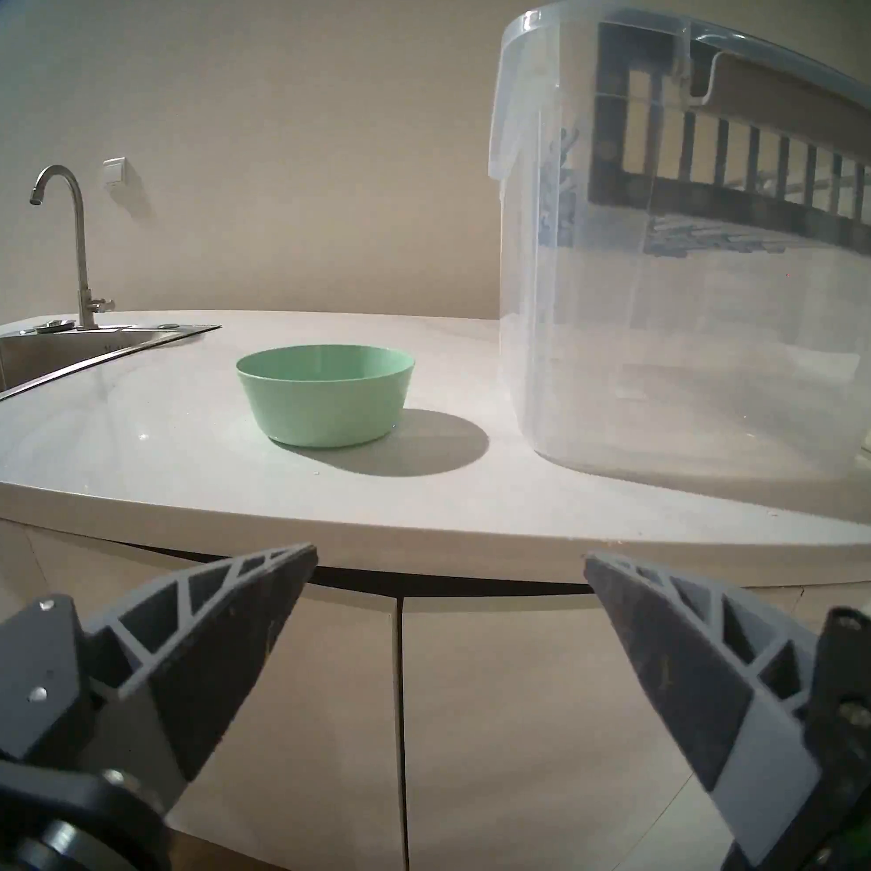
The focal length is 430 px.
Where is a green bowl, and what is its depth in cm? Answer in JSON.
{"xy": [325, 394], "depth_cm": 23.8}
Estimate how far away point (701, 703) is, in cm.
6.5
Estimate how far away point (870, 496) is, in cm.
23.0
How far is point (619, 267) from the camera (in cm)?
20.0
